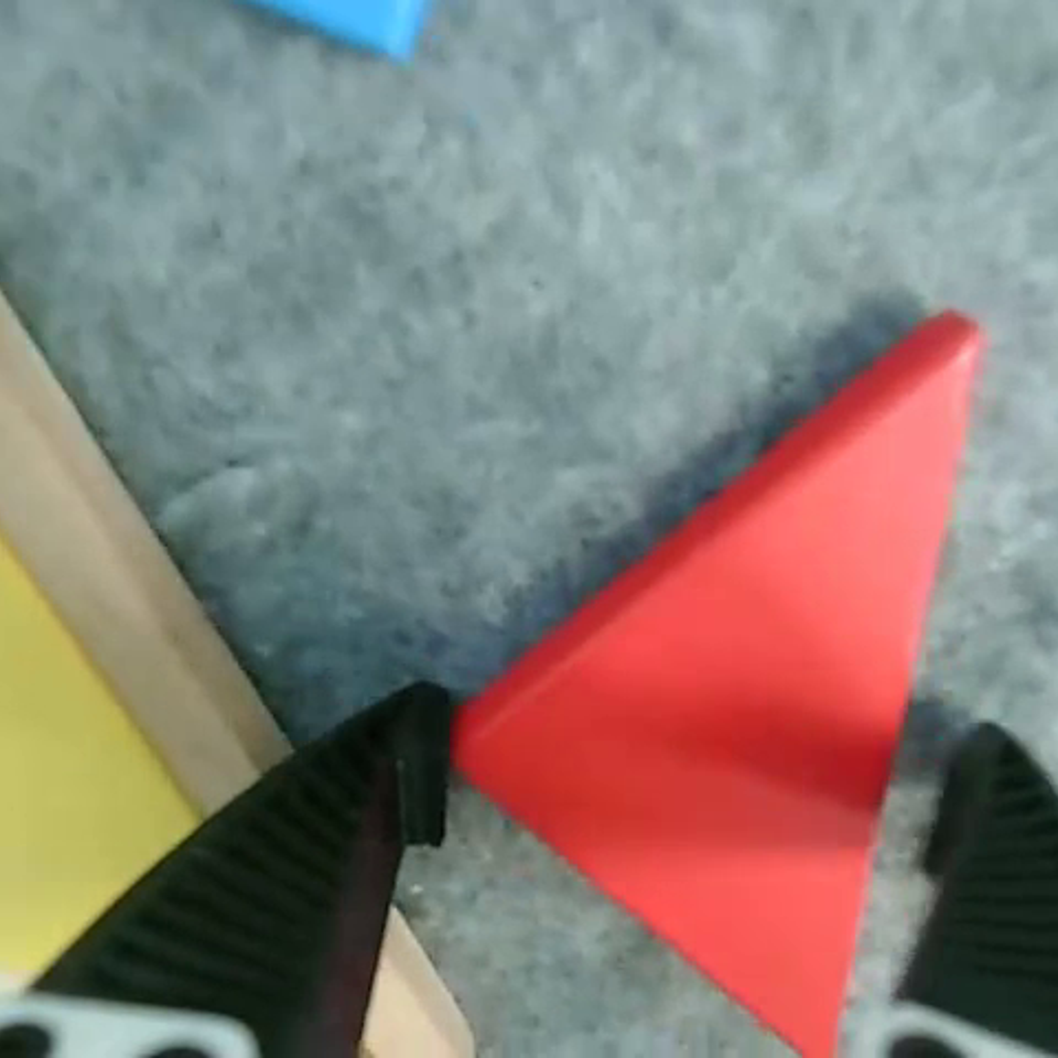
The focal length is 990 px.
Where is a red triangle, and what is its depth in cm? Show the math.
Position in the image: (693, 739)
Edge pixels: (570, 619), (909, 691)
Apparent size = sqrt((909 - 570)^2 + (691 - 619)^2) = 347 px
True size ≈ 3.6 cm
Depth = focal length * true size / apparent size = 990 * 3.6 / 347 = 10.3 cm
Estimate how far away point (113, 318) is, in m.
0.098
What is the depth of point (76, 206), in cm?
9.4
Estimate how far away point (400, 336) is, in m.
0.098
